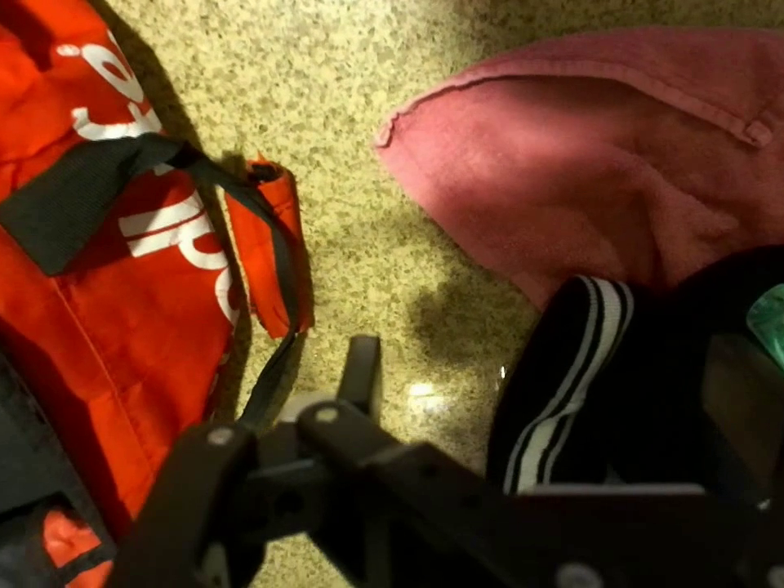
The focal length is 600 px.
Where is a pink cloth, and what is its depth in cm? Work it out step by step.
Position in the image: (624, 153)
Edge pixels: (597, 33), (636, 282)
Size in pixels = sqrt((636 - 597)^2 + (282 - 33)^2) = 252 px
True size: about 15.0 cm
Distance = focal length * true size / size in pixels = 600 * 15.0 / 252 = 35.7 cm
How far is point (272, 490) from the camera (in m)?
0.11
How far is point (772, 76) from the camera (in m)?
0.33
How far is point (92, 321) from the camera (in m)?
0.29
